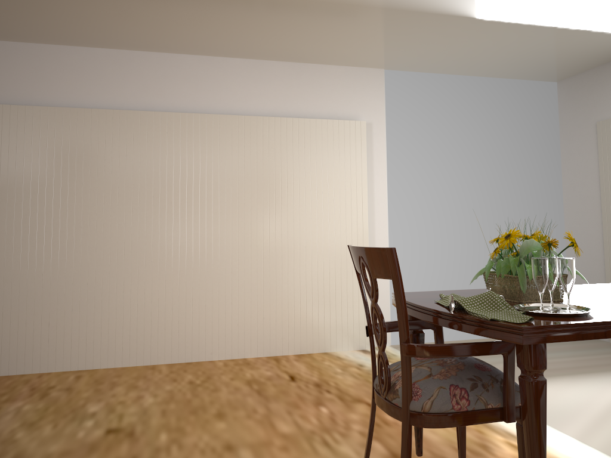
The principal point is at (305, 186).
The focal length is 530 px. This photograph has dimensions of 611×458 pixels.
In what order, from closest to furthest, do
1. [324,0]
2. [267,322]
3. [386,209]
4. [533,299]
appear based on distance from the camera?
[533,299], [324,0], [267,322], [386,209]

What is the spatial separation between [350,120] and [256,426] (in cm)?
267

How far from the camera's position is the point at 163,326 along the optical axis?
13.2ft

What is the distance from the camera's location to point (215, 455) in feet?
7.73

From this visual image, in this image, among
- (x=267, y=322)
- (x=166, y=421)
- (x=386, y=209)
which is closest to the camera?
(x=166, y=421)

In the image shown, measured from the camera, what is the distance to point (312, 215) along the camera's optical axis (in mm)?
4407

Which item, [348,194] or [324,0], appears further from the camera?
[348,194]

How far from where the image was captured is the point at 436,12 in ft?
11.6

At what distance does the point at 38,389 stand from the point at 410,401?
9.57ft

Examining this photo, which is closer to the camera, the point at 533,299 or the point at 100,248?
the point at 533,299

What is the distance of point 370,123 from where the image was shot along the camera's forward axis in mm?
4690

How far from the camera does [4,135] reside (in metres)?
3.86

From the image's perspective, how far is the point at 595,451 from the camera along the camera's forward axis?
2.36 m

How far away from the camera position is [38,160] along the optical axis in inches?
154

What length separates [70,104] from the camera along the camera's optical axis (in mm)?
4062

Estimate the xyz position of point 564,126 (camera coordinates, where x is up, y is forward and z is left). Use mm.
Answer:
(593, 5154, -2533)

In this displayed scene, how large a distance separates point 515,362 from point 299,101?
8.81 ft

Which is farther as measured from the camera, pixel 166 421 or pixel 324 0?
pixel 324 0

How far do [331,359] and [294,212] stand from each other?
120 centimetres

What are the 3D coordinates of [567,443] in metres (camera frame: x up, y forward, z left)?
(-1.19, 2.44, -1.21)

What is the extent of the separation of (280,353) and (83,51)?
285 centimetres

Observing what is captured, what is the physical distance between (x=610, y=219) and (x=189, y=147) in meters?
3.66

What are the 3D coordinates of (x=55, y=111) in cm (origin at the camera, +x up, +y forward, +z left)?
(57, 397, 188)
